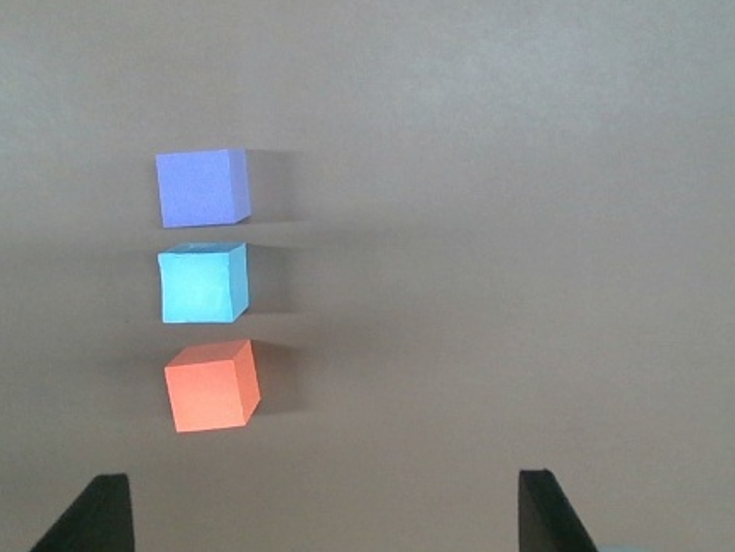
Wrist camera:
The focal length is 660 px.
(1) Forward distance along the approach axis, fingertips to the blue block at x=201, y=182, in cm?
Solution: Approximately 37.9cm.
(2) Estimate how far the blue block at x=201, y=182 sits to the left or right of the gripper tips. (in cm)
Solution: Should be 12.2cm to the left.
(3) From the gripper's perspective, how far above or below its aim is the blue block at x=201, y=182, in cm?
Solution: Should be 6.6cm up.
